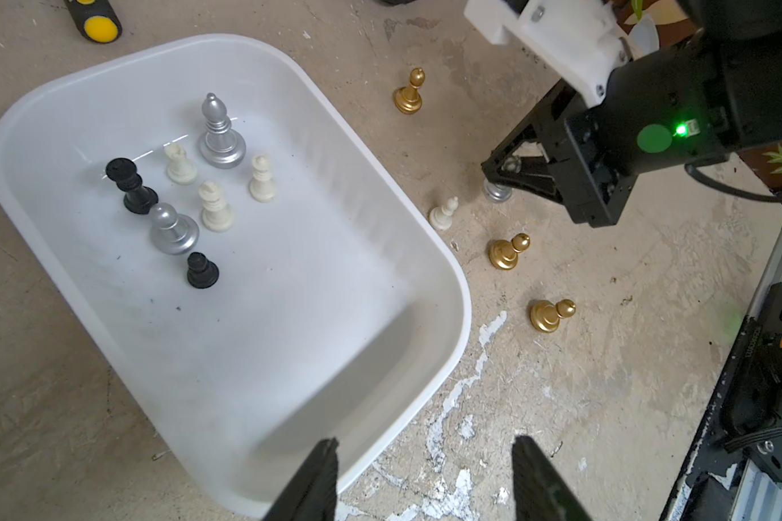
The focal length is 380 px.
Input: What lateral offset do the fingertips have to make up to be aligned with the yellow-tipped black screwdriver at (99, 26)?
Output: About 22.9 cm left.
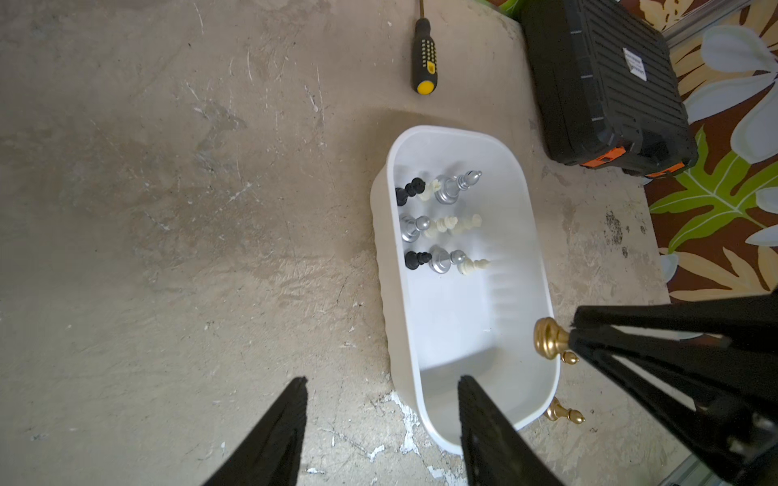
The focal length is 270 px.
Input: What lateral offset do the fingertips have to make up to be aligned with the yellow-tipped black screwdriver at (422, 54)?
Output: About 4.2 cm right.
